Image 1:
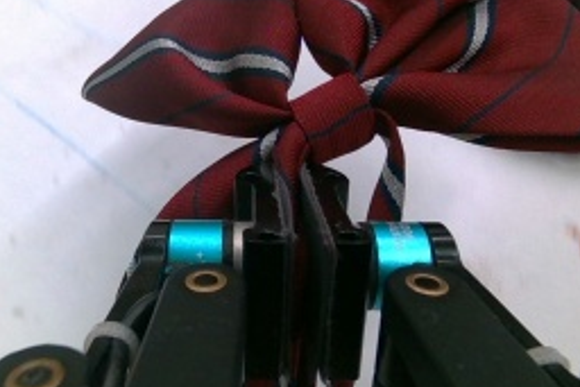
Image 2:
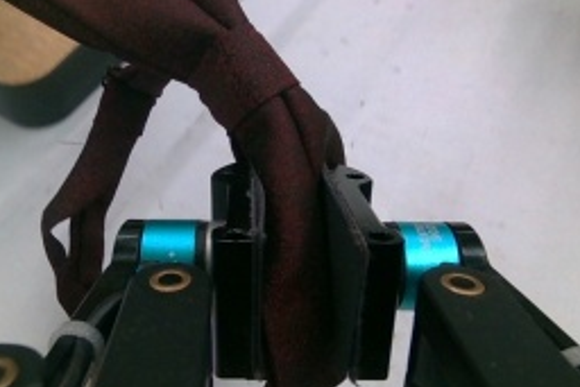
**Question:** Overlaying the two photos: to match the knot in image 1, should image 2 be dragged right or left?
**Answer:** right

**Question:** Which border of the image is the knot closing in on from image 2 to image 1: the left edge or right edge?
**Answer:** right edge

